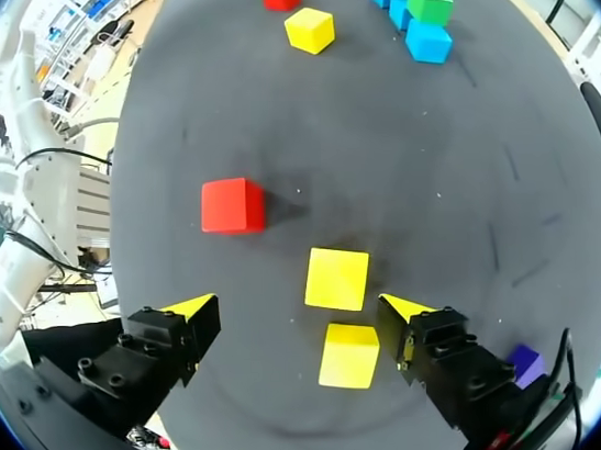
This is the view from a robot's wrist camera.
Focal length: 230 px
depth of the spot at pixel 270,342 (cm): 14.7
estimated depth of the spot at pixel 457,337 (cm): 6.1
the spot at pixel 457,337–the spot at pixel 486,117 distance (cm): 17.5
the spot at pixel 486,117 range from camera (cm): 13.0
